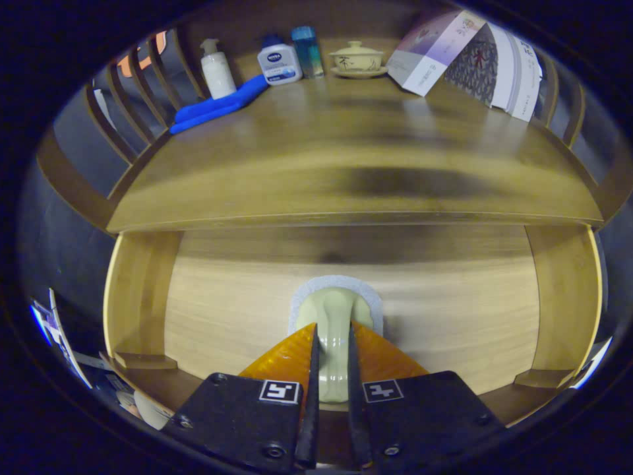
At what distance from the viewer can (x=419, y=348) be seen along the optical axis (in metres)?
0.164

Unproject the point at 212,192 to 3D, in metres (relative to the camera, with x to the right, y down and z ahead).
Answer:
(-0.077, -0.038, 0.139)

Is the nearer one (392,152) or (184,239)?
(392,152)

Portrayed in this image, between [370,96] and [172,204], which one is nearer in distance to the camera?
[172,204]

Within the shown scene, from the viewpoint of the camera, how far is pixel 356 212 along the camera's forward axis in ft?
0.360

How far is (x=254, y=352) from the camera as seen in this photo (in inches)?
7.46

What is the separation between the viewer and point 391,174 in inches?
4.52

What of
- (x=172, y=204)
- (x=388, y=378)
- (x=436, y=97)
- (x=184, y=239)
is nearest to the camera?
(x=388, y=378)

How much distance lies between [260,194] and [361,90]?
211mm

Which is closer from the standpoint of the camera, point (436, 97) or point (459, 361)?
point (459, 361)

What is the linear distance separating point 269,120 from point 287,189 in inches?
4.85

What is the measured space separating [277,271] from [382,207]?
16.0 centimetres

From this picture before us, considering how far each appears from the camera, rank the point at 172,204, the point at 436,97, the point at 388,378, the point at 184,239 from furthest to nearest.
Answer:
the point at 184,239, the point at 436,97, the point at 172,204, the point at 388,378

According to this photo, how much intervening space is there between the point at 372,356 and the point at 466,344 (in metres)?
0.157

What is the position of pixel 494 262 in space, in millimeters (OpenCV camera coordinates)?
(211, 33, 185)

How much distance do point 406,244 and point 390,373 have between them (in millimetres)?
176

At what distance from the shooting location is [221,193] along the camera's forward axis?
13.6 cm

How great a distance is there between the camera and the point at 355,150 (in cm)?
13.1

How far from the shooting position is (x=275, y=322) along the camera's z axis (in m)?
0.203

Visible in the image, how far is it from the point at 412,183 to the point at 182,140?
0.291m

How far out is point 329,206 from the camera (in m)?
0.113

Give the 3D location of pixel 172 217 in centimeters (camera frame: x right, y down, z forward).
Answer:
(-11.6, -1.9, 13.9)

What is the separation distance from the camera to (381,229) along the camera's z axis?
234 millimetres
